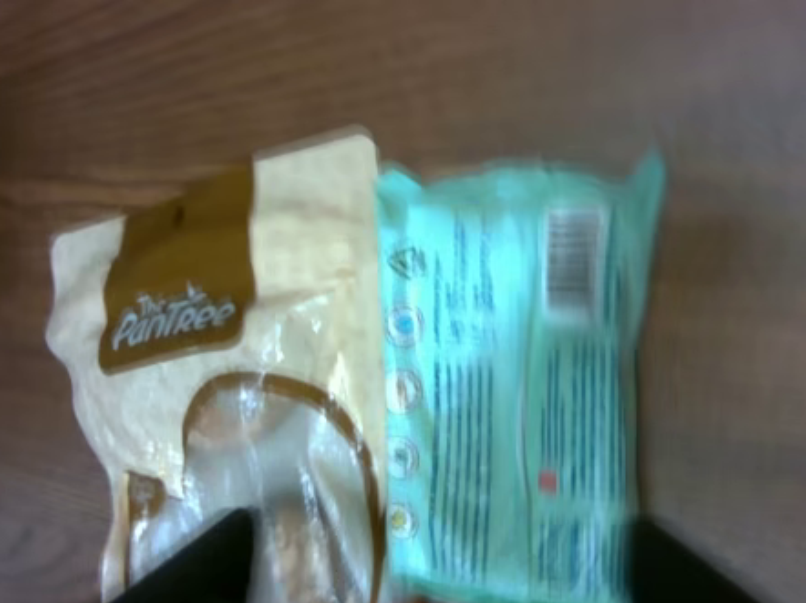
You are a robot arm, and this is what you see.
End to end, the barcode spans about 3 cm.
